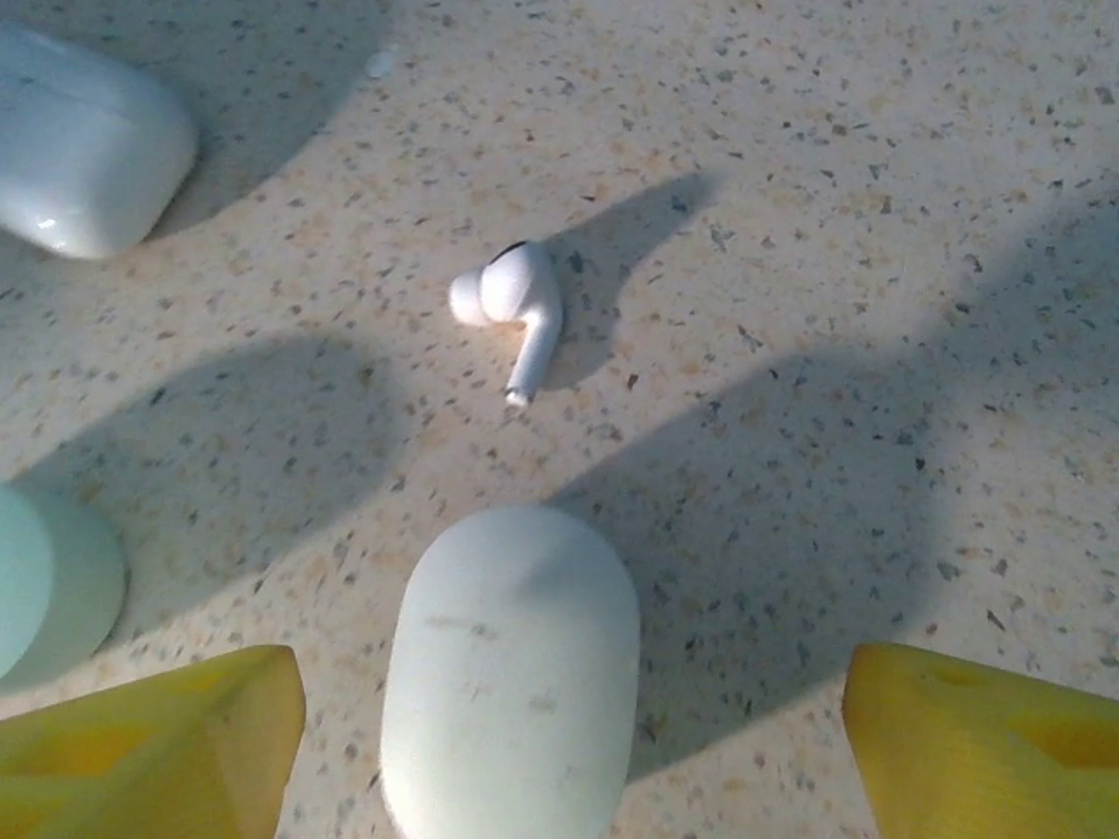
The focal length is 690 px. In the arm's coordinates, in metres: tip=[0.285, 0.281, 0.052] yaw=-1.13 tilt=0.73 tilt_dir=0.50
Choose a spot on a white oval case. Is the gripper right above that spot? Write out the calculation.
White oval case: at (507, 691)
Going straight down, the gripper lands at: (576, 672)
Gap right in the image ≈ -0.010 m
Gap up in the image ≈ -0.003 m
Image right, in the arm's axes = (cos(yaw), sin(yaw)) = (cos(-1.13), sin(-1.13)) = (0.427, -0.904)
Image up, in the arm's axes = (-sin(yaw), cos(yaw)) = (0.904, 0.427)
Move = gap right * image right + gap up * image up = -0.010 * (0.427, -0.904) + (-0.003) * (0.904, 0.427) = (-0.007, 0.008) m
Target = tip + move = (0.285, 0.281) + (-0.007, 0.008) = (0.278, 0.289) m
Length of the move = sqrt((-0.007)^2 + 0.008^2) = 0.011 m
Lined up (within 0.02 m)? 0.011 < 0.02, so yes
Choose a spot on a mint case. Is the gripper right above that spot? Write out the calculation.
Mint case: at (44, 577)
Going straight down, the gripper lands at: (576, 672)
Gap right in the image ≈ -0.092 m
Gap up in the image ≈ 0.015 m
Image right, in the arm's axes = (cos(yaw), sin(yaw)) = (cos(-1.13), sin(-1.13)) = (0.427, -0.904)
Image up, in the arm's axes = (-sin(yaw), cos(yaw)) = (0.904, 0.427)
Move = gap right * image right + gap up * image up = -0.092 * (0.427, -0.904) + 0.015 * (0.904, 0.427) = (-0.026, 0.090) m
Target = tip + move = (0.285, 0.281) + (-0.026, 0.090) = (0.259, 0.371) m
Length of the move = sqrt((-0.026)^2 + 0.090^2) = 0.094 m
Lined up (within 0.02 m)? 0.094 >= 0.02, so no
